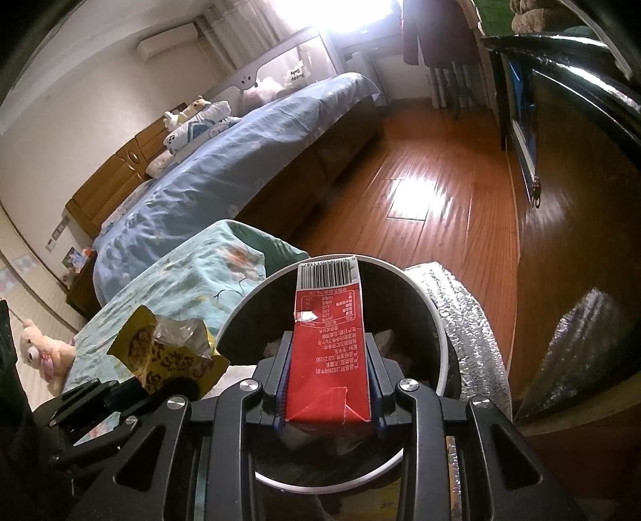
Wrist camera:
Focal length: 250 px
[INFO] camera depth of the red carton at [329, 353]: 96 millimeters
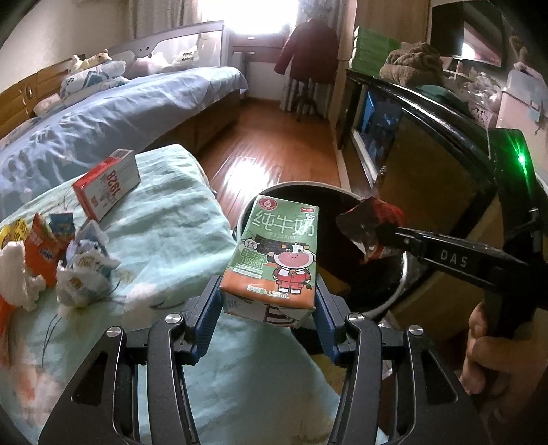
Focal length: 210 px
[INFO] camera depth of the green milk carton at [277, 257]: 114 millimeters
